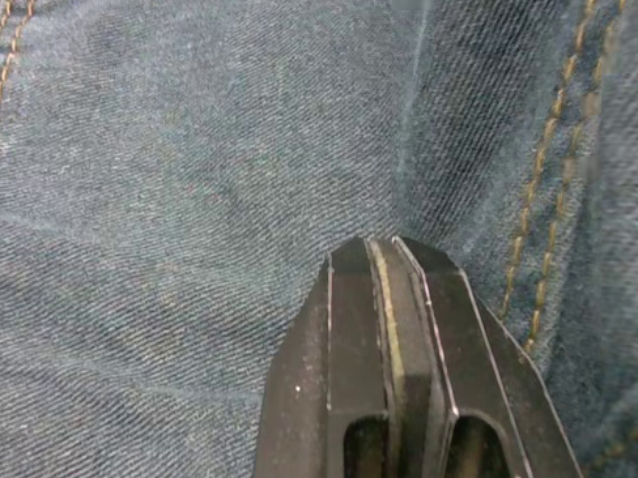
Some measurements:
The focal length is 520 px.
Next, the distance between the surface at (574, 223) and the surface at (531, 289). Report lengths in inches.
Just about 0.5 inches.
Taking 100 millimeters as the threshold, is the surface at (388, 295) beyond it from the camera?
No
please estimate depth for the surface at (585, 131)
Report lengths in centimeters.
About 7.3 centimeters.
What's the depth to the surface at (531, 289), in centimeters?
About 7.8 centimeters from the camera.
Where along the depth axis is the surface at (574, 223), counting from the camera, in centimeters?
About 7.2 centimeters from the camera.
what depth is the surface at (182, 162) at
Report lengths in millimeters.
Close to 114 millimeters.
